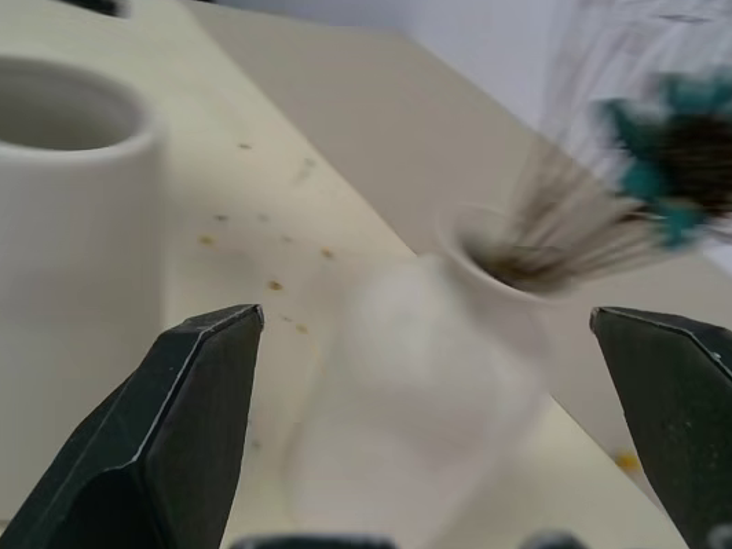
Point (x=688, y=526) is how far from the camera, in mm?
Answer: 75 mm
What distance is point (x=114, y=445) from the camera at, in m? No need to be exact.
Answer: 0.06 m
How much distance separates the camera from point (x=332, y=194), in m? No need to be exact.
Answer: 0.47 m
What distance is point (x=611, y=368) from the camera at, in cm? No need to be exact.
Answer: 10 cm
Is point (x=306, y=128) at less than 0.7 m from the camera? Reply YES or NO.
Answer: YES
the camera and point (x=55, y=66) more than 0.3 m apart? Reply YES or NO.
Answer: NO
